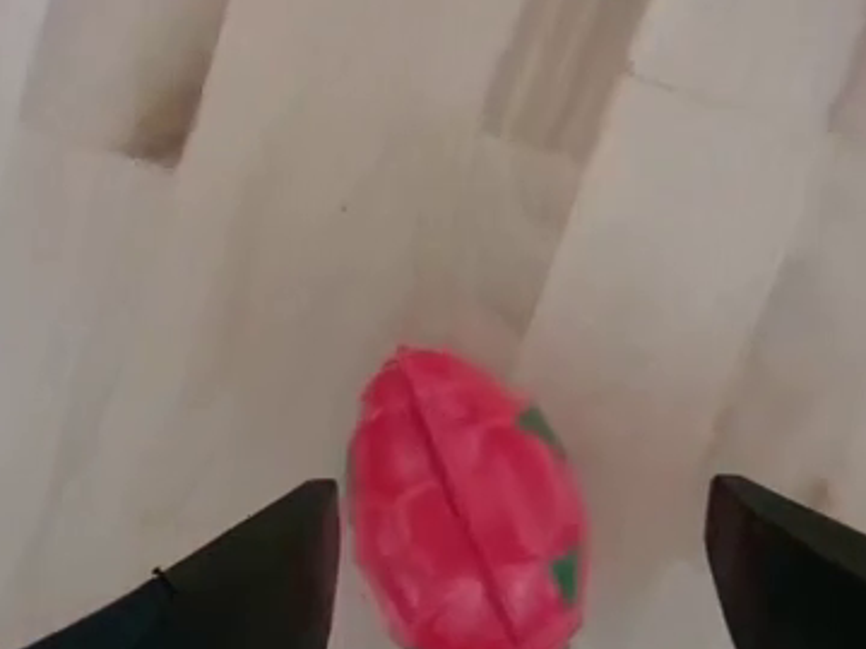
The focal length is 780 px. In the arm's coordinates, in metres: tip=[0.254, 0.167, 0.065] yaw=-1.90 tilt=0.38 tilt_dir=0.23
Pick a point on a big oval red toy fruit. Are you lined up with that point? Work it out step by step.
Big oval red toy fruit: pixel (460, 484)
Where the gripper would land: (543, 466)
Error right in the image ≈ -0.014 m
Error up in the image ≈ -0.003 m
Image right, in the arm's axes = (cos(yaw), sin(yaw)) = (cos(-1.90), sin(-1.90)) = (-0.323, -0.946)
Image up, in the arm's axes = (-sin(yaw), cos(yaw)) = (0.946, -0.323)
Move = error right * image right + error up * image up = -0.014 * (-0.323, -0.946) + (-0.003) * (0.946, -0.323) = (0.002, 0.014) m
Target = tip + move = (0.254, 0.167) + (0.002, 0.014) = (0.256, 0.181) m
Length of the move = sqrt(0.002^2 + 0.014^2) = 0.014 m
Lined up (within 0.02 m)? 0.014 < 0.02, so yes
